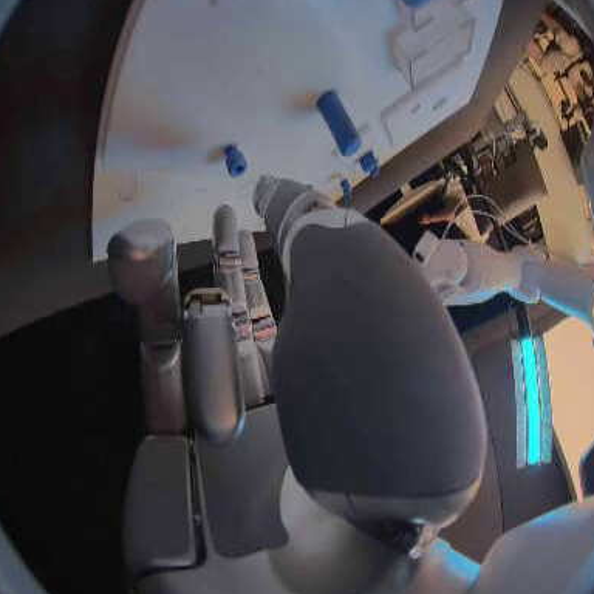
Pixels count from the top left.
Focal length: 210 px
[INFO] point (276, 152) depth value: 16.0 cm.
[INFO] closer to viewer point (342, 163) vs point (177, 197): Point (177, 197).
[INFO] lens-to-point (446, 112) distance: 22.3 cm.
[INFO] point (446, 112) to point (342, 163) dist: 19.7 cm.
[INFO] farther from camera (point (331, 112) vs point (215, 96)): Point (331, 112).
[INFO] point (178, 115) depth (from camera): 8.3 cm.
